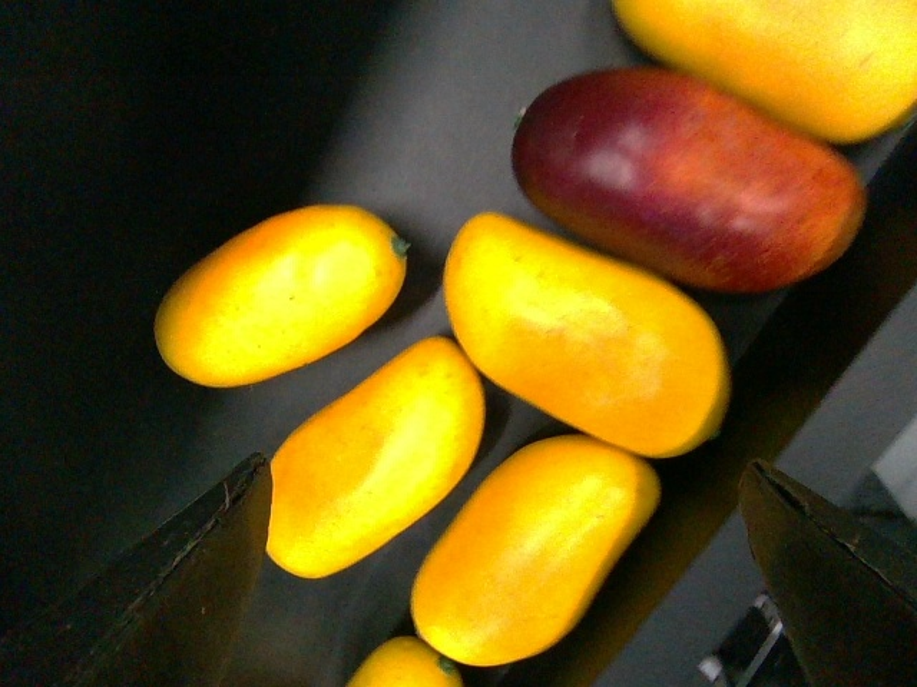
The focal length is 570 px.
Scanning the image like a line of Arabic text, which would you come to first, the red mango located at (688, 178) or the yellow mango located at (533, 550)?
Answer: the red mango
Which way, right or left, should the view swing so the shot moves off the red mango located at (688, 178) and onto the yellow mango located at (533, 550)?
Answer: left
